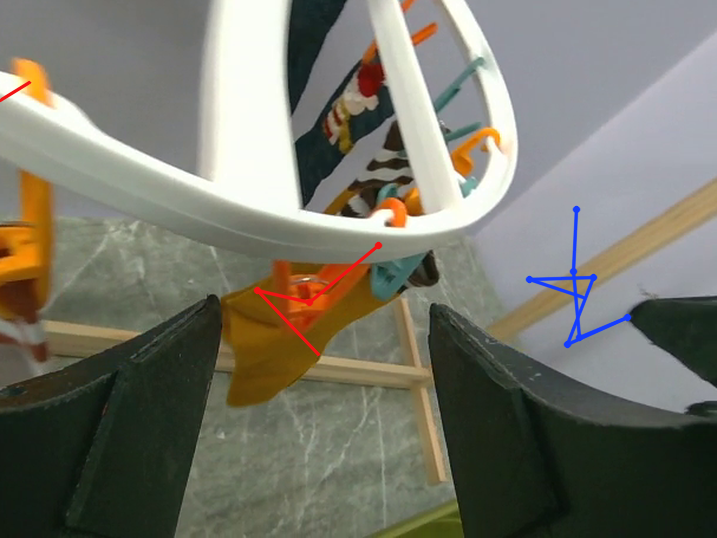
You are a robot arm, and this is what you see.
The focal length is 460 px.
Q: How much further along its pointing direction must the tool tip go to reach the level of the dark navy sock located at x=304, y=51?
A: 10.0 inches
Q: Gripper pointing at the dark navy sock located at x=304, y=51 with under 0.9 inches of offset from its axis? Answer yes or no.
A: no
